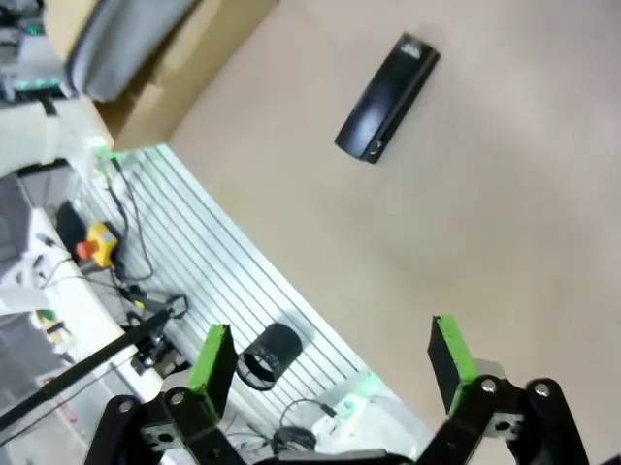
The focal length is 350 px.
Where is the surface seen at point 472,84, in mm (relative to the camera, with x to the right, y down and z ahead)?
(138, -133, 260)

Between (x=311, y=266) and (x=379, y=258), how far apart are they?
0.078m

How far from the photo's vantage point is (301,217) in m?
0.372

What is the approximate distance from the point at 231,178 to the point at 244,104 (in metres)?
0.087

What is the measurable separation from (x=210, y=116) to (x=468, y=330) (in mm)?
368

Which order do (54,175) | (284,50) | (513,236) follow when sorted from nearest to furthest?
(513,236) → (284,50) → (54,175)

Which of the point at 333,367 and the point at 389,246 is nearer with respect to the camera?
the point at 389,246

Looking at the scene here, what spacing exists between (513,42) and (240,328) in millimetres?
641

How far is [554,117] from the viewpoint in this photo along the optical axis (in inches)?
9.29

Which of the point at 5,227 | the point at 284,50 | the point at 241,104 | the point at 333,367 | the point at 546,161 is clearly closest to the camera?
the point at 546,161

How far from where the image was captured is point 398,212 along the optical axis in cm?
32.5

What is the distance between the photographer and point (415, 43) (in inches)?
9.41

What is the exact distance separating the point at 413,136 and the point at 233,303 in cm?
48.5

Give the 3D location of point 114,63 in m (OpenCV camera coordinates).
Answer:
(-0.223, -0.202, 0.324)

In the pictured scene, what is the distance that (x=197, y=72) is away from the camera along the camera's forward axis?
328 millimetres

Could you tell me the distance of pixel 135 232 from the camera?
72.6 centimetres

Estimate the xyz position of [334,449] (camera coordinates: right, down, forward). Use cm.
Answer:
(3.9, 34.2, 50.6)

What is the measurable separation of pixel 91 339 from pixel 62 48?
750 millimetres

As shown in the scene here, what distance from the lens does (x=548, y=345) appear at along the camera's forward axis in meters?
0.293

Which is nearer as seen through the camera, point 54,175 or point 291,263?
point 291,263

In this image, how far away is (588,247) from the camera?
0.252m

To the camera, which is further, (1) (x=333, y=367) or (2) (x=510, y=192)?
(1) (x=333, y=367)

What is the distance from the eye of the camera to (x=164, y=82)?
0.307 m
